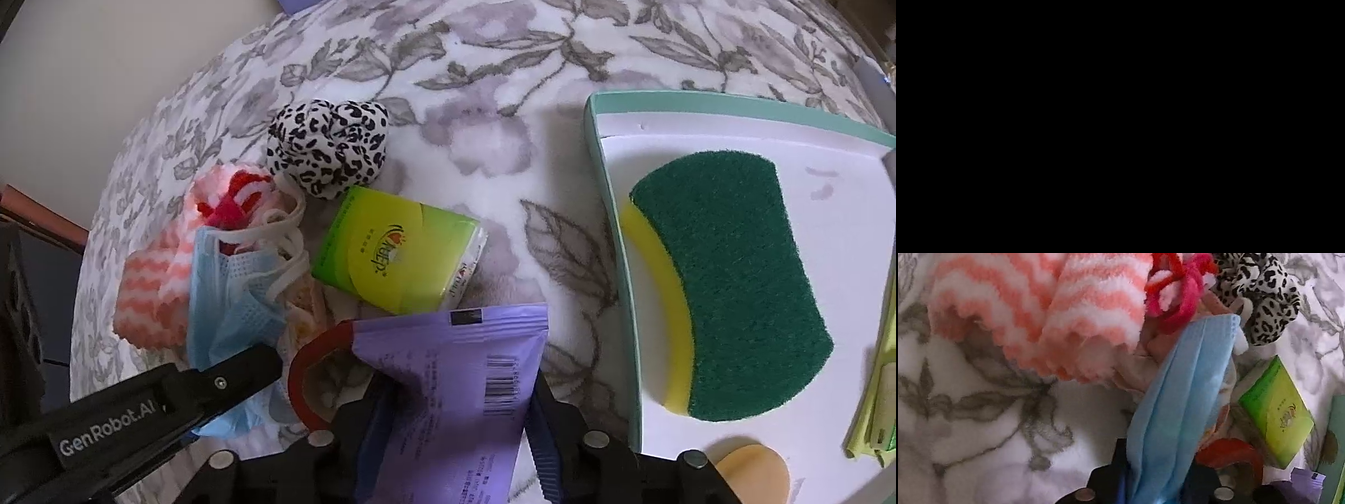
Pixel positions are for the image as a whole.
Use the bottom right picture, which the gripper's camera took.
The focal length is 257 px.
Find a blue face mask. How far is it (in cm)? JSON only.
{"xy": [1180, 402], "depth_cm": 9.0}
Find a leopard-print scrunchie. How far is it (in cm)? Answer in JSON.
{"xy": [1259, 286], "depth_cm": 13.3}
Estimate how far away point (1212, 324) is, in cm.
9.5
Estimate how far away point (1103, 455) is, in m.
0.129
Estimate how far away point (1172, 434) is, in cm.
8.8
